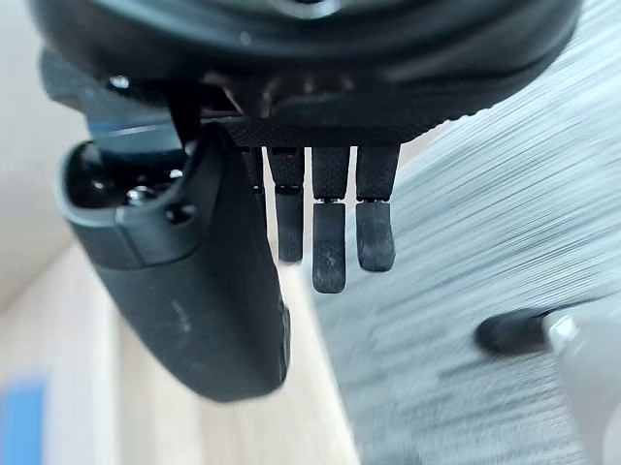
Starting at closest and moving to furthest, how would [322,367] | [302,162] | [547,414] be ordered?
[302,162], [547,414], [322,367]

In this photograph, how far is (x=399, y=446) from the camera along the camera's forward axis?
1.806 feet

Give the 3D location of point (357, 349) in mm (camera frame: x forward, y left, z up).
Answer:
(635, -91, -245)

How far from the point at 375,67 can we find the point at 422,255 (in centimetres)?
60.5

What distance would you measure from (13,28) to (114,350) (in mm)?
285

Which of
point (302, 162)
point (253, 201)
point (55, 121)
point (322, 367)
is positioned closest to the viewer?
point (253, 201)

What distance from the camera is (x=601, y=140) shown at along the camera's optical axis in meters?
0.494

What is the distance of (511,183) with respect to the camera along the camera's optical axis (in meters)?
0.551

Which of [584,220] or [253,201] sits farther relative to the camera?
[584,220]

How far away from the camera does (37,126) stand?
0.258m

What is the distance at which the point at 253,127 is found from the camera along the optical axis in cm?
7.7

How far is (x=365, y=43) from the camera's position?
4.1 cm

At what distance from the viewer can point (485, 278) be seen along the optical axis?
0.536 meters

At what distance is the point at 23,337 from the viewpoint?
381mm

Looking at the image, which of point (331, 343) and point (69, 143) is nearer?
point (69, 143)

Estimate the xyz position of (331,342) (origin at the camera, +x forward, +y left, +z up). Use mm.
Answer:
(670, -36, -244)

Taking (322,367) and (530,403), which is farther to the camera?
(322,367)

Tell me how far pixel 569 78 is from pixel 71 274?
34.17 inches

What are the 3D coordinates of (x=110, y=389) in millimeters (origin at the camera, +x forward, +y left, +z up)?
(279, 197, -148)

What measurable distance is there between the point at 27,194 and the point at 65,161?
362mm

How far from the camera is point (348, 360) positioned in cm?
64.0

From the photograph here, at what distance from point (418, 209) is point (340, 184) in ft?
1.777

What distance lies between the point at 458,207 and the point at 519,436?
0.400m
